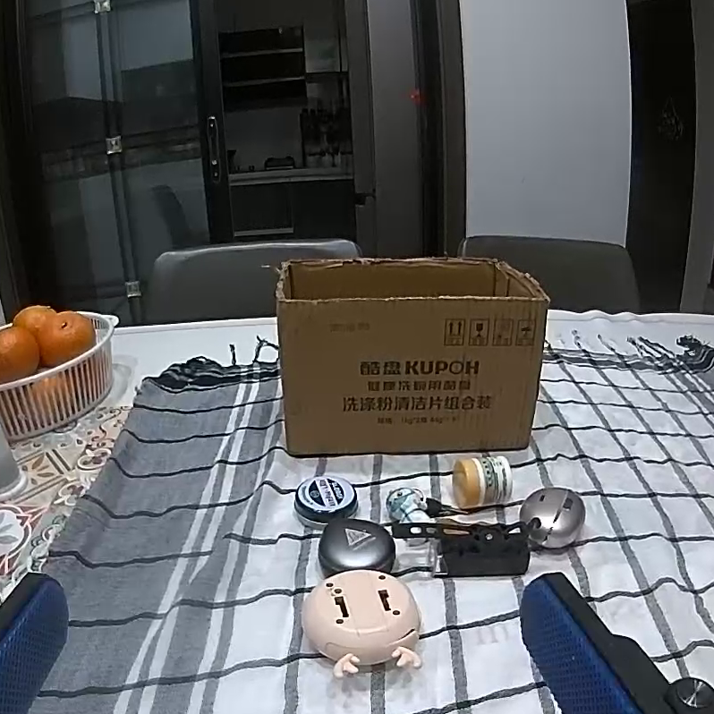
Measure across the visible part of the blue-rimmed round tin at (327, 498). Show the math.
Actual size ≈ 4.8 cm
Endpoints: (295, 503), (356, 495)
Apparent size = √((356 − 295)² + (503 − 495)²) = 62 px
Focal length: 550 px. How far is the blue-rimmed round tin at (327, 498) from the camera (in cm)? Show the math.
Depth = focal length × actual size ÷ apparent size = 550 × 4.8 ÷ 62 = 42.6 cm
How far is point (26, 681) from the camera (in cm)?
8.5
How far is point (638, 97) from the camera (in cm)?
233.4
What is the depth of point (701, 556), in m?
0.337
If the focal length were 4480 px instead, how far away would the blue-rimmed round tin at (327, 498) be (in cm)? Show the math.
Depth = focal length × actual size ÷ apparent size = 4480 × 4.8 ÷ 62 = 346.8 cm
